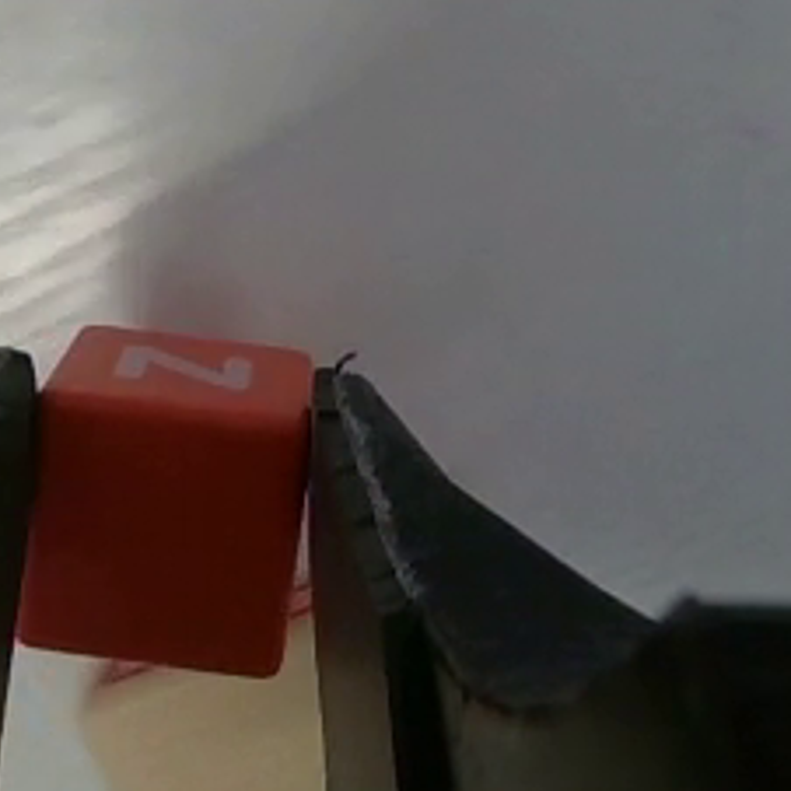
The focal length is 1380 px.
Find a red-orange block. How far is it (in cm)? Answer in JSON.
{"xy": [173, 439], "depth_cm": 14.3}
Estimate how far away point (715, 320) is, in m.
0.18
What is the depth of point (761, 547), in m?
0.18
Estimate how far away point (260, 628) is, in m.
0.15
